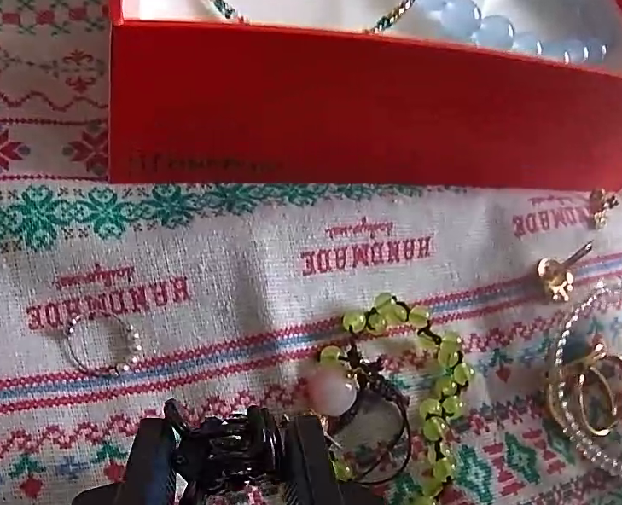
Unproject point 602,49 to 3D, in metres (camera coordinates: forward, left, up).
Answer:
(0.192, -0.103, 0.070)

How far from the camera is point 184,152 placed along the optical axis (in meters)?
0.162

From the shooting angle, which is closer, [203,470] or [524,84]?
[203,470]

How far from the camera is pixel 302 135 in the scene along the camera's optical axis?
0.538 feet

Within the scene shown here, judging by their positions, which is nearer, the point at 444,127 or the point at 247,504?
the point at 247,504

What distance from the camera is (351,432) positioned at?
0.506 feet

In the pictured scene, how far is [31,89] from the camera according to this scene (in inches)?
6.71

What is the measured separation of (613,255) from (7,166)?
0.202m

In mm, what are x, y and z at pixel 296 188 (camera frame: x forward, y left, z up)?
(182, 4, 19)

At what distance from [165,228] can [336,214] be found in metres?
0.048

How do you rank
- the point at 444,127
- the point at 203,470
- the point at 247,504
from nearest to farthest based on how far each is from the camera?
the point at 203,470 < the point at 247,504 < the point at 444,127

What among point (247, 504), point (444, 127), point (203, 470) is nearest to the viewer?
point (203, 470)

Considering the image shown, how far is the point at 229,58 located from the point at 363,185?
0.069 m

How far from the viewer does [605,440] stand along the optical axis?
173mm

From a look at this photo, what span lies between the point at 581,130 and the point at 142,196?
13.5 cm

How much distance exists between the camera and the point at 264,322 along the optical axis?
0.161m

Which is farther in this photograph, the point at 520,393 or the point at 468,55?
the point at 520,393

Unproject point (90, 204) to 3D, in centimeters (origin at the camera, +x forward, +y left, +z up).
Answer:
(16.0, 5.9, 1.3)

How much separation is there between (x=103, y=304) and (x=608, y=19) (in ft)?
0.653

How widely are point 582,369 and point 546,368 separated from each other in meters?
0.014

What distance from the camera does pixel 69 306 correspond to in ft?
0.489

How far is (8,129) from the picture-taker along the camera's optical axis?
0.162 meters

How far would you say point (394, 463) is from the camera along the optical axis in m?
0.153
